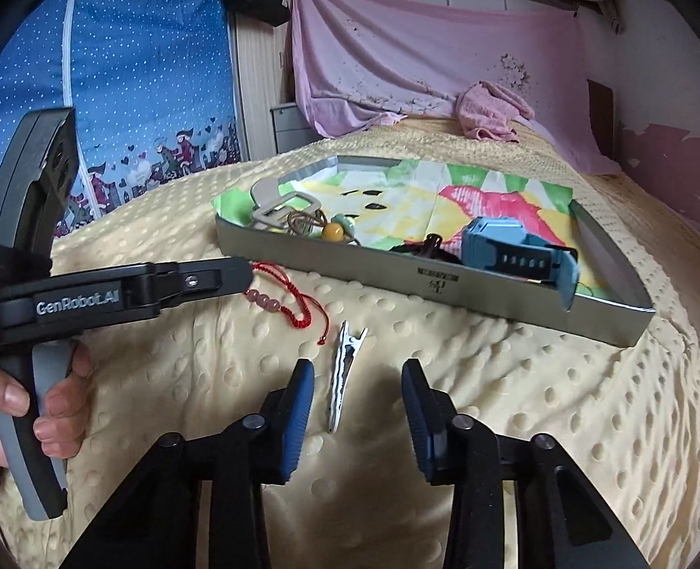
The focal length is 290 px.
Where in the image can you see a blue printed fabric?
(142, 72)

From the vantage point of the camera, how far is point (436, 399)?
89 mm

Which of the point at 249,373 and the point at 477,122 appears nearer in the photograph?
the point at 249,373

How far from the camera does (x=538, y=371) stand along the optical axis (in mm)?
118

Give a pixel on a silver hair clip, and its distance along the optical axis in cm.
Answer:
(342, 375), 12.8 cm

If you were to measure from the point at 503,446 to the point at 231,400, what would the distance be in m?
0.12

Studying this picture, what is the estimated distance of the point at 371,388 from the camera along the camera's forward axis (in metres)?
0.12

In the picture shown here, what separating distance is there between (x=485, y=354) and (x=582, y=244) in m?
0.23

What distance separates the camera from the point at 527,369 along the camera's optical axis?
0.12 meters

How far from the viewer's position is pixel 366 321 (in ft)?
0.52

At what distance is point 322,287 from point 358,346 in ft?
0.17

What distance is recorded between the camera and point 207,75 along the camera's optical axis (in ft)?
2.60

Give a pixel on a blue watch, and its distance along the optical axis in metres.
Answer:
(497, 245), 0.154 metres

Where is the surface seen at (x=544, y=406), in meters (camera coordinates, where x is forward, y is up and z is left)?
(0.103, -0.057, -0.091)

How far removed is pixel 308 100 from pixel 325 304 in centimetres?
139.4

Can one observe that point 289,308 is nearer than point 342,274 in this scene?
Yes

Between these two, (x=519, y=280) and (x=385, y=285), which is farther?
(x=385, y=285)

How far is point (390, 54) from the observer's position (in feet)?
3.77

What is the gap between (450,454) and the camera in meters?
0.07

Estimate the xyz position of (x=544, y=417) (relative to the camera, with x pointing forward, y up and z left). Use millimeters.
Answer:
(99, -60, -89)

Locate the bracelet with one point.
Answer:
(278, 297)

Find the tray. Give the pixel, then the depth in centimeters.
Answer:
(376, 269), 17.2 centimeters
